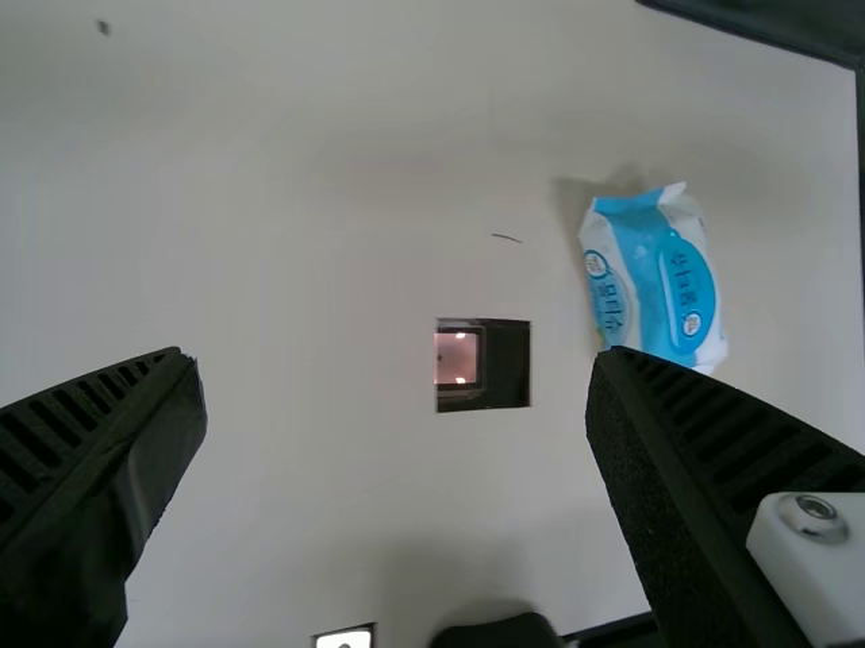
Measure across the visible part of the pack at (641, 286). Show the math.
Real size ~ 8.1 cm
Edges: (590, 296), (712, 274)
Size in the image = sqrt((712 - 590)**2 + (296 - 274)**2) = 124 px
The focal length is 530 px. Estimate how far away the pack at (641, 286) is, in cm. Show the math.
Depth = focal length * real size / size in the image = 530 * 8.1 / 124 = 34.6 cm
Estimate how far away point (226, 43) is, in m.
0.30
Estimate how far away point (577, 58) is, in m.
0.39
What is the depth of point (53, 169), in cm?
26.6
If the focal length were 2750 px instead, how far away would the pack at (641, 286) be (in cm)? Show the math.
Depth = focal length * real size / size in the image = 2750 * 8.1 / 124 = 179.6 cm
